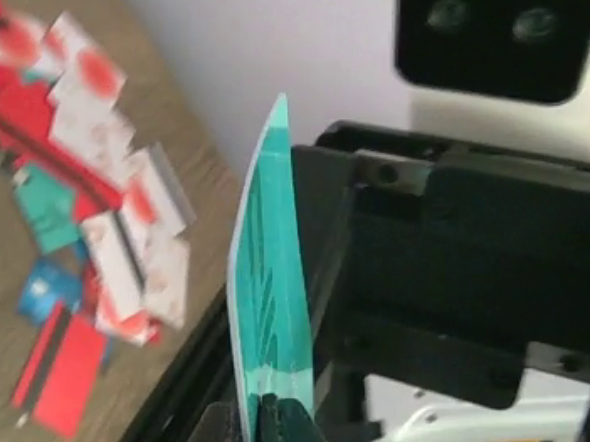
Q: Could you estimate how far the surface at (192, 296) is from the camera?
A: 61.3 cm
Q: Which is closer: the surface at (66, 41), the surface at (2, 204)?
A: the surface at (2, 204)
Q: I need to know: is the surface at (121, 306) nearer the camera than the surface at (41, 389) is? True or false?
A: false
Q: Estimate the distance from the camera to the surface at (179, 402).
A: 54.9 cm
Q: How far does the surface at (500, 57) lie from the point of view of this shot?
A: 13.7 cm
